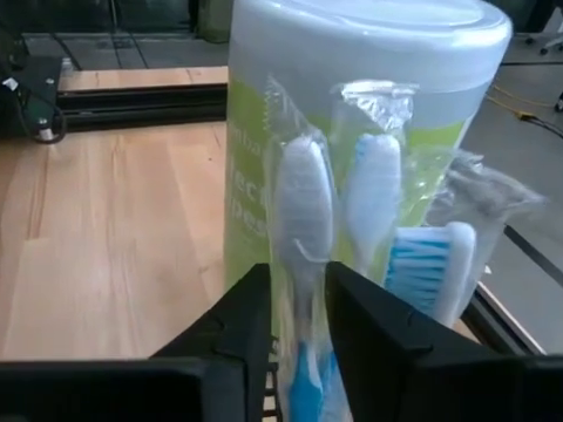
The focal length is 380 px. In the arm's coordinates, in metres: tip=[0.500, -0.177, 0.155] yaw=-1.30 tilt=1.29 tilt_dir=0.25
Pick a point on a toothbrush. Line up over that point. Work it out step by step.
Toothbrush: pixel (432, 250)
Going straight down, the gripper lands at: (304, 276)
Gap right in the image ~ 0.038 m
Gap up in the image ~ 0.007 m
Image right, in the arm's axes = (cos(yaw), sin(yaw)) = (cos(-1.30), sin(-1.30)) = (0.267, -0.964)
Image up, in the arm's axes = (-sin(yaw), cos(yaw)) = (0.964, 0.267)
Move = gap right * image right + gap up * image up = 0.038 * (0.267, -0.964) + 0.007 * (0.964, 0.267) = (0.017, -0.035) m
New position = tip + move = (0.500, -0.177) + (0.017, -0.035) = (0.517, -0.212) m
Length of the move = sqrt(0.017**2 + (-0.035)**2) = 0.039 m
Lined up before moving (within 0.02 m)? 0.039 >= 0.02, so no
